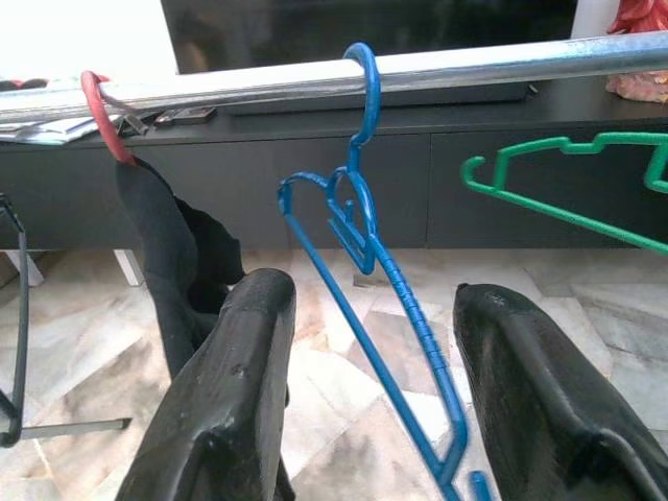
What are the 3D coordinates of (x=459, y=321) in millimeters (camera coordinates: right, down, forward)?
(29, 17, 99)

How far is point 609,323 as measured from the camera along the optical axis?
3.802 feet

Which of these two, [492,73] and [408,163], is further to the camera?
[408,163]

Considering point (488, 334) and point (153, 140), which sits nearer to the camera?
point (488, 334)

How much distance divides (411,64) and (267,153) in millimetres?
822

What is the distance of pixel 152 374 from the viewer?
3.759 ft

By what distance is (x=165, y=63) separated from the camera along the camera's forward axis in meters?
1.36

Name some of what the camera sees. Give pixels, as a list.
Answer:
- blue hanger [366, 239]

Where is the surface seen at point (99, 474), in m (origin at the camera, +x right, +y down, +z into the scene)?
(-0.519, 0.491, 0.931)

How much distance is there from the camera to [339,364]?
3.686ft

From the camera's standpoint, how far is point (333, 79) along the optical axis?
25.3 centimetres

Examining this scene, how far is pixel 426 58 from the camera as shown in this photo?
0.25 meters

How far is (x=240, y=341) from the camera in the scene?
2.66 inches

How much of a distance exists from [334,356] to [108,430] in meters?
0.58

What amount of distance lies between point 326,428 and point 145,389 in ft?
1.61

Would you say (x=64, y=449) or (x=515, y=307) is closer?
(x=515, y=307)

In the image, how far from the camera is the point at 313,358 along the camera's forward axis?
1.15 m

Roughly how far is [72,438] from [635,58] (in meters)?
1.24
